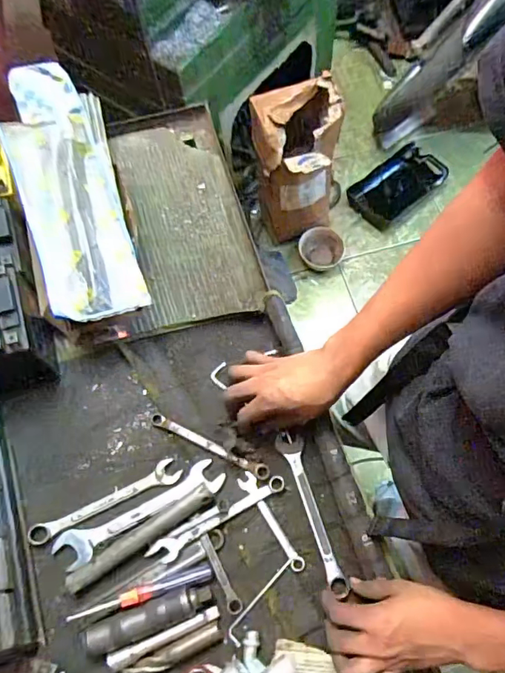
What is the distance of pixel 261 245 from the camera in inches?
59.81

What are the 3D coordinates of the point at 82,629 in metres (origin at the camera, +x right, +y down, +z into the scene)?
(-0.175, 0.306, 0.492)

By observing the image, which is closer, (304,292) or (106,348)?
(106,348)

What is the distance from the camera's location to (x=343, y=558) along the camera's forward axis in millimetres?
516

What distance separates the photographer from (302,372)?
530mm

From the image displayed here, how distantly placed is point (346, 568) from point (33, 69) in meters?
0.722

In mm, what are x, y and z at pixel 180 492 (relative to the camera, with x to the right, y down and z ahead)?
(-83, 185, 560)

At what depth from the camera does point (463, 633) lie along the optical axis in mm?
398

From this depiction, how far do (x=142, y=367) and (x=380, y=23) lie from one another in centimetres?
174.4

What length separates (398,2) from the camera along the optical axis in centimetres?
178.0

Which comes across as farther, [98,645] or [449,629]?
[98,645]

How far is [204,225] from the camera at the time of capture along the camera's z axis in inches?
28.32

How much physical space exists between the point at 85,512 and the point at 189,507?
0.403ft

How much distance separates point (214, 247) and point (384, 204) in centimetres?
105.0

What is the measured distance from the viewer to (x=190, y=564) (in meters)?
0.523

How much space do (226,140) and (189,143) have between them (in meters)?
0.622

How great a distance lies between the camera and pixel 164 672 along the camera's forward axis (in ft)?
1.578

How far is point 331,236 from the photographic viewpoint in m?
1.523

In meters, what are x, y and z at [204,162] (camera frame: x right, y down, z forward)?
(-0.069, -0.261, 0.774)

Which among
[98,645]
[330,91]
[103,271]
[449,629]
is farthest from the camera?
[330,91]

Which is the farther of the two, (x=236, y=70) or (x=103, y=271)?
(x=236, y=70)

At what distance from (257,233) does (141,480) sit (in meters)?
1.116

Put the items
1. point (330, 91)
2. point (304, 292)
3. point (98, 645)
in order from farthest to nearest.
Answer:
point (304, 292) → point (330, 91) → point (98, 645)
